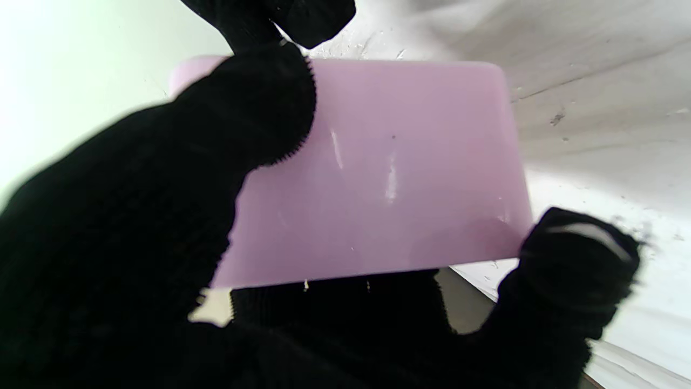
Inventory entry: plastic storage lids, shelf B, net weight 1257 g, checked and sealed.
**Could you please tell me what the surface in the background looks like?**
A whitish, scuffed surface

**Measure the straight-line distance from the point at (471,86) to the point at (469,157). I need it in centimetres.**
2.7

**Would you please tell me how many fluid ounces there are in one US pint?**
There are 16 US fluid ounces in one US pint.

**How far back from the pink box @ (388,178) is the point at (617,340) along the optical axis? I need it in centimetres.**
12.8

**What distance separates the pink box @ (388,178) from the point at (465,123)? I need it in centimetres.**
3.5

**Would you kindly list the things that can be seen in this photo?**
A smooth pink rectangular object, black gloved or fabric-covered fingers, and a pale, marked surface are in view.

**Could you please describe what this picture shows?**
The picture is a close-up of black fabric-covered fingers around a smooth, pale pink rectangular object, with a whitish, marked surface behind it.

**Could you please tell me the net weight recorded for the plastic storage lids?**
1257 g

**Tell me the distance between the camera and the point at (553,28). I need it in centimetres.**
13.7

